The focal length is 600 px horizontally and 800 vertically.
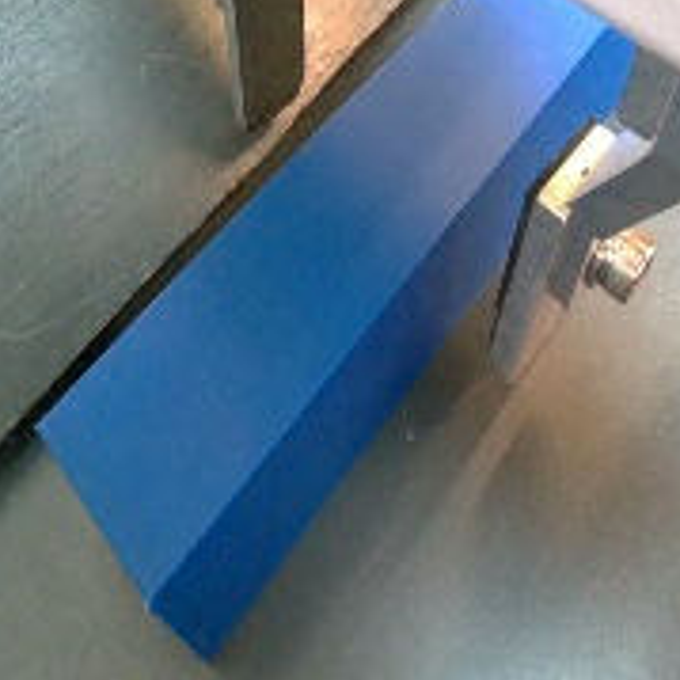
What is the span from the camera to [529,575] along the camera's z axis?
0.427 ft

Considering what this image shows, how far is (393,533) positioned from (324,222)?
0.055 metres

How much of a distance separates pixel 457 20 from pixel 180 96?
0.077 m

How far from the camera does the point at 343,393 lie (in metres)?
0.122

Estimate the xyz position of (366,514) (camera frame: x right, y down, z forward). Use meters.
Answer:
(0.006, 0.030, 0.139)

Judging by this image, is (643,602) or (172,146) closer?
(643,602)

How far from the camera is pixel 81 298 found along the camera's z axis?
15.2 centimetres

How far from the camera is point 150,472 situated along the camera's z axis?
0.107 metres

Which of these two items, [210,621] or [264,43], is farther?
[264,43]

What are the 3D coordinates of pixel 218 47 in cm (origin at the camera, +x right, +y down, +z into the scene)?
(-3.5, -6.4, 17.1)

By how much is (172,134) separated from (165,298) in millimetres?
56

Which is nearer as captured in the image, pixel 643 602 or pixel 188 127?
pixel 643 602

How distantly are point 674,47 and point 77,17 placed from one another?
0.472 ft

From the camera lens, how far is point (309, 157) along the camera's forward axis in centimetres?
13.6

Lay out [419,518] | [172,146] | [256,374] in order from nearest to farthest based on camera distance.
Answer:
[256,374] < [419,518] < [172,146]

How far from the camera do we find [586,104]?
0.163m

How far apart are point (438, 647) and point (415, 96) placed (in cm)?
9.4

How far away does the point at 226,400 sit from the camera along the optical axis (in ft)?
0.367

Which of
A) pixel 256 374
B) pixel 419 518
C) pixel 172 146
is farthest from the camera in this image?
pixel 172 146

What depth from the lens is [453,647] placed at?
125 millimetres

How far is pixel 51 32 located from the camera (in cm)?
15.0

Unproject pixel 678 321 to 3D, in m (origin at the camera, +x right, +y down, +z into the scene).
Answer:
(0.088, -0.004, 0.154)

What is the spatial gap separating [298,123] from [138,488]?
0.110 meters
